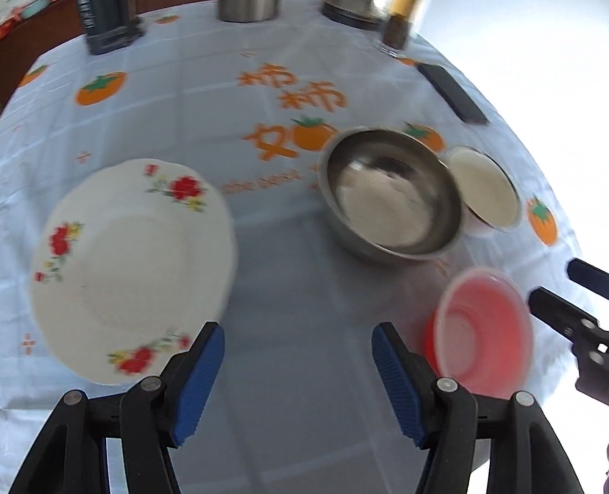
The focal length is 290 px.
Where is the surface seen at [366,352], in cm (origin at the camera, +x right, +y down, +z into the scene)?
(5.0, 8.4, 21.4)

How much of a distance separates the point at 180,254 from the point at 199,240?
21mm

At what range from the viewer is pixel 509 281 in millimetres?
204

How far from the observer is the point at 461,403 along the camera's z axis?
63 mm

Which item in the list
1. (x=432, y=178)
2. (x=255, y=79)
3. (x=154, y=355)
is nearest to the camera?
(x=154, y=355)

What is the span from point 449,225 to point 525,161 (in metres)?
0.337

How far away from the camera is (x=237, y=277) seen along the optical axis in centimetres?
22.3

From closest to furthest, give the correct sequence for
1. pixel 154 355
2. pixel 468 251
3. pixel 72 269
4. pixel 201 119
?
pixel 154 355, pixel 72 269, pixel 468 251, pixel 201 119

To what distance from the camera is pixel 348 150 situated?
0.231 metres

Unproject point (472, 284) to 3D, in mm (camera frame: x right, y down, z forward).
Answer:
(141, 31, 209)

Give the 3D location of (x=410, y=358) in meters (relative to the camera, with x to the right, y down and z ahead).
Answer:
(0.036, 0.038, 0.087)

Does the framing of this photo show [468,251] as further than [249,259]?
Yes

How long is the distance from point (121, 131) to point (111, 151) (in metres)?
0.034

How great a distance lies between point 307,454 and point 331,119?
33.9cm

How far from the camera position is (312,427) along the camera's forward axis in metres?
0.184

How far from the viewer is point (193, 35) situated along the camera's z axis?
386 mm

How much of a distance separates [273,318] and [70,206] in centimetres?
20.2

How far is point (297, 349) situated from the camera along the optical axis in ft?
0.681

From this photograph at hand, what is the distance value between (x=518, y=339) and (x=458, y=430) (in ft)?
0.700

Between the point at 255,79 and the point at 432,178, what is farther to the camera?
the point at 255,79

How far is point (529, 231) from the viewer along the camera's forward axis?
0.304 metres

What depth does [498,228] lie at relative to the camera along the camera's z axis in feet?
0.754

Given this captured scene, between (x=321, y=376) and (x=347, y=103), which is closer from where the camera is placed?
(x=321, y=376)
